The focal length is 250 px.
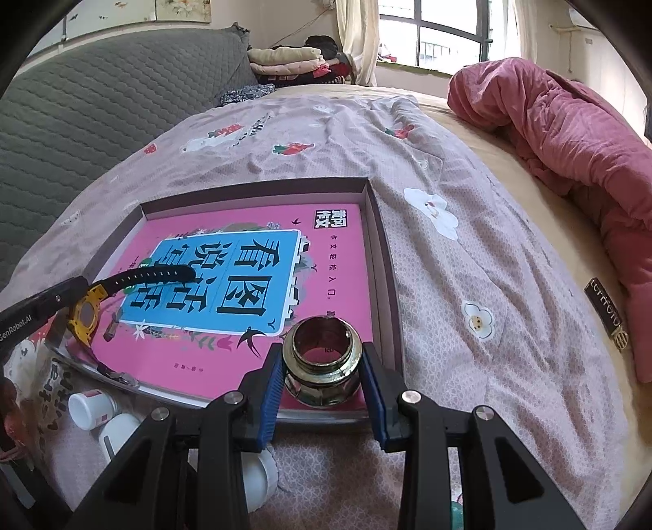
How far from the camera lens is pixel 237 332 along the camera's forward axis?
16.1cm

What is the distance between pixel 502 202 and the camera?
11.56 inches

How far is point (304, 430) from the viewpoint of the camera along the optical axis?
0.12 m

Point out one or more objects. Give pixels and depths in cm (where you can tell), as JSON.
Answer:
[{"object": "pink quilt", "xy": [570, 135]}, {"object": "watch", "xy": [86, 316]}, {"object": "metal threaded ring fitting", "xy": [322, 359]}, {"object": "white lid", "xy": [265, 477], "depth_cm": 10.6}]

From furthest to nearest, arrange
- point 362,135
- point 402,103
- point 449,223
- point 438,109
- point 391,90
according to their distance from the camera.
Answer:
point 391,90
point 438,109
point 402,103
point 362,135
point 449,223

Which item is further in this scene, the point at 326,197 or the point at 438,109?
the point at 438,109

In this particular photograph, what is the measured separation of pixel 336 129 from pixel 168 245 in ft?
1.27

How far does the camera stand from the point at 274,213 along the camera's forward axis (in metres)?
0.26

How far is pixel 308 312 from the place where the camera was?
16.9 cm

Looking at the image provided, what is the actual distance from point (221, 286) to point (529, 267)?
29.0cm

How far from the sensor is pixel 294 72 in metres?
1.24

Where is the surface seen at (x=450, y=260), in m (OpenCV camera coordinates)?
(0.112, -0.022, 0.200)

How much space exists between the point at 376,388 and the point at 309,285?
11.3cm

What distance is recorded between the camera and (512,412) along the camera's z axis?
4.49 inches

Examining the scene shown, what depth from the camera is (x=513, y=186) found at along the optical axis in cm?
34.2

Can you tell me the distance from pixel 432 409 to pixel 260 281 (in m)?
0.15

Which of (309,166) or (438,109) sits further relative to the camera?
(438,109)

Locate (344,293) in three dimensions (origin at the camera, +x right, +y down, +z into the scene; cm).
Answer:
(1.5, 0.5, 17.8)
